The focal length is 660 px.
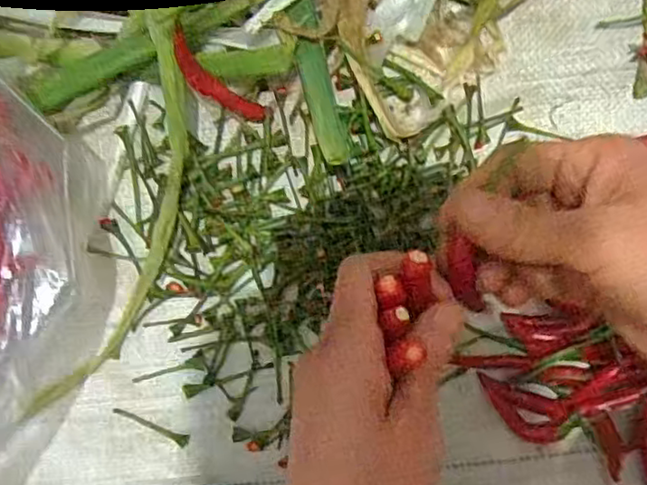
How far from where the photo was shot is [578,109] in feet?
1.253

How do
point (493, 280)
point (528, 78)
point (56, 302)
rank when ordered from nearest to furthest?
1. point (493, 280)
2. point (56, 302)
3. point (528, 78)

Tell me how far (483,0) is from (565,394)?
0.227 m

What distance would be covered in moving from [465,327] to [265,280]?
4.74 inches

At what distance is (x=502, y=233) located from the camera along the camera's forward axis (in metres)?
0.230

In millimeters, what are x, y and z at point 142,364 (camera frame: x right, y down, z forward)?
(-108, 72, 395)

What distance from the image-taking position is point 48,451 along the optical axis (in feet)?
1.310

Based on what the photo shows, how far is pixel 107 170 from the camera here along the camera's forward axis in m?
0.388

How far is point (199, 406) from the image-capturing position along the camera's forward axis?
15.57 inches

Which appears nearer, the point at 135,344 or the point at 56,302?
the point at 56,302

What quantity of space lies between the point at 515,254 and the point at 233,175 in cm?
19.8

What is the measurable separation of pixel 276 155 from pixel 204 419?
0.162 metres

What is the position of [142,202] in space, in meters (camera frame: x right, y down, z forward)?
(-0.106, -0.024, 0.388)

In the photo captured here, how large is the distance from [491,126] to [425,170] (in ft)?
0.148

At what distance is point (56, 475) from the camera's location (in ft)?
1.317

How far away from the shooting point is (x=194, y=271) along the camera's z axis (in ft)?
1.270

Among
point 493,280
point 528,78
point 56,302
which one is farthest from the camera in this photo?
point 528,78

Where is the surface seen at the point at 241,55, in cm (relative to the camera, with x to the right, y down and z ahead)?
(-4.3, -9.7, 34.4)

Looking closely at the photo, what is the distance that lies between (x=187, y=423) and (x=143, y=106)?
0.188 meters

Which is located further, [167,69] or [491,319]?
[491,319]

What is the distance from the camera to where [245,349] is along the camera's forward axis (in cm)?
39.1

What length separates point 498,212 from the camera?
230mm

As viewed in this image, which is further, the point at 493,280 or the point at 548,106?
the point at 548,106
